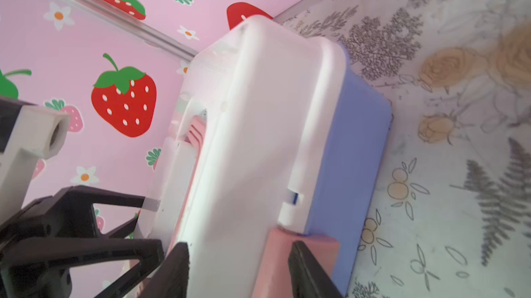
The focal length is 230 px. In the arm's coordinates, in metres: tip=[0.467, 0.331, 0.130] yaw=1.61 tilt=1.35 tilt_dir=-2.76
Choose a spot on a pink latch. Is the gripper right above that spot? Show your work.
Pink latch: at (281, 244)
Going straight down, the gripper lands at: (387, 279)
Offset right in the image: about -0.004 m
Offset up in the image: about 0.009 m
Image right, in the arm's axes = (cos(yaw), sin(yaw)) = (cos(1.61), sin(1.61)) = (-0.039, 0.999)
Image up, in the arm's axes = (-sin(yaw), cos(yaw)) = (-0.999, -0.039)
Move = offset right * image right + offset up * image up = -0.004 * (-0.039, 0.999) + 0.009 * (-0.999, -0.039) = (-0.009, -0.004) m
New position = tip + move = (0.467, 0.331) + (-0.009, -0.004) = (0.458, 0.327) m
Distance to move = sqrt((-0.009)^2 + (-0.004)^2) = 0.010 m
Lined up (within 0.02 m)? 0.010 < 0.02, so yes
